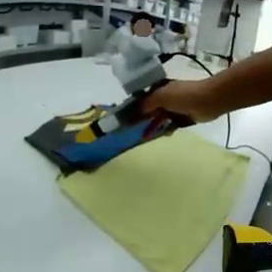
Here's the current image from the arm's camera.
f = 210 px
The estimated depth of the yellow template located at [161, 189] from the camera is 13.8 inches.
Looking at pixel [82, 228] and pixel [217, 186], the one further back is pixel [217, 186].
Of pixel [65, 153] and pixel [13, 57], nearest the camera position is pixel [65, 153].
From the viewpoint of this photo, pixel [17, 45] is 76.3 inches away.
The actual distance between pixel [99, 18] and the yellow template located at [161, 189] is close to 132.6 inches.
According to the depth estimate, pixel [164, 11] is 131.3 inches from the camera.
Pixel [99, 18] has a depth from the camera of 118.3 inches.
